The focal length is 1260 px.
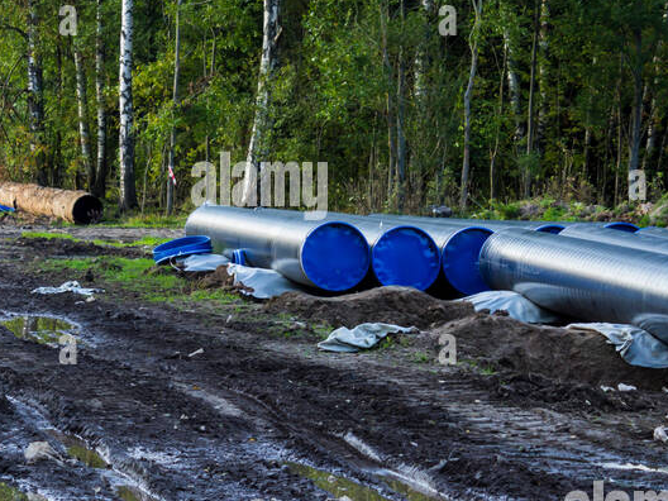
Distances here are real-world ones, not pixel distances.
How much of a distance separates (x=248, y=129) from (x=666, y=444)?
74.2 ft

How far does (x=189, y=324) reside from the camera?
14.6 metres

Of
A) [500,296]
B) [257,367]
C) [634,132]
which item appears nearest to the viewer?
[257,367]

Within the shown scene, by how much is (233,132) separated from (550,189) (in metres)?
7.72

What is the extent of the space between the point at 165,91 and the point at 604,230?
17.7 m

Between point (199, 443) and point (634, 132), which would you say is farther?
point (634, 132)

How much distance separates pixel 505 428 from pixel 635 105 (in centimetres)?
2322

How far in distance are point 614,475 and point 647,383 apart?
3655 mm

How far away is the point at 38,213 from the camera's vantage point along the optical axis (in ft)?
103

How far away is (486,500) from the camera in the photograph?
7754 mm

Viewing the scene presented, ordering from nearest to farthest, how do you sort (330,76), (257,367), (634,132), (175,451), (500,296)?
(175,451)
(257,367)
(500,296)
(330,76)
(634,132)

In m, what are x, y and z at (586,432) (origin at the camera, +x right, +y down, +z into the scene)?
(1.91, 1.38, 9.75)

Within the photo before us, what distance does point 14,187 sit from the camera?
33.2m

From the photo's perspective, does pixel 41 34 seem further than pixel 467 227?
Yes

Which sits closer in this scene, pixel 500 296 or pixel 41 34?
pixel 500 296

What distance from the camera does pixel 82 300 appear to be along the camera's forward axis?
16677mm

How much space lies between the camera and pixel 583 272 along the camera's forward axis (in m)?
13.4

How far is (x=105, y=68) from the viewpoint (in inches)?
1348

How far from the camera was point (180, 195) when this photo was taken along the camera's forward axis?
112 ft

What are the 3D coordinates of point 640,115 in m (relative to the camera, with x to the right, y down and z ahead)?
(7.63, -3.36, 32.04)

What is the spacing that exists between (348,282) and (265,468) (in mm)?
8162

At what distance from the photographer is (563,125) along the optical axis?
1411 inches

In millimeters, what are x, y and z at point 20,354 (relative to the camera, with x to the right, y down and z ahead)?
(-3110, 1037, 12404)
